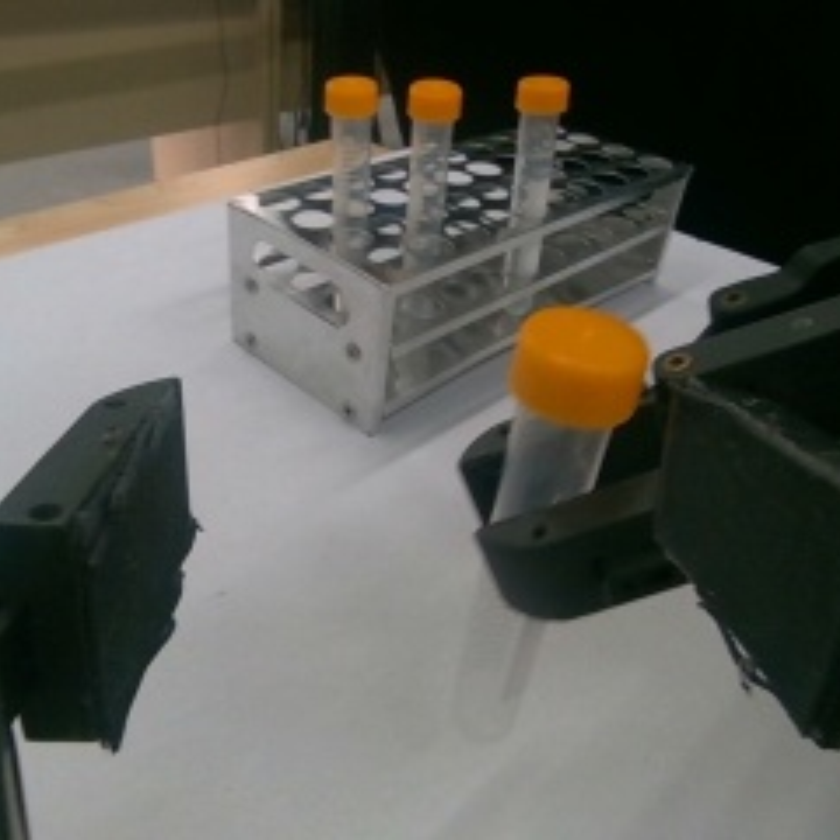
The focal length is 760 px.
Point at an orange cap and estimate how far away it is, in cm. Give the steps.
Position in the image: (579, 358)
Opposite edges: (517, 357), (641, 377)
Apparent size = sqrt((641 - 517)^2 + (377 - 357)^2) = 126 px
Real size ≈ 2.0 cm
Distance = focal length * real size / apparent size = 760 * 2.0 / 126 = 12.1 cm
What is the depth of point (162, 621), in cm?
8.7
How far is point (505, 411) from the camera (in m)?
0.353
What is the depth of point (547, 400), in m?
0.121
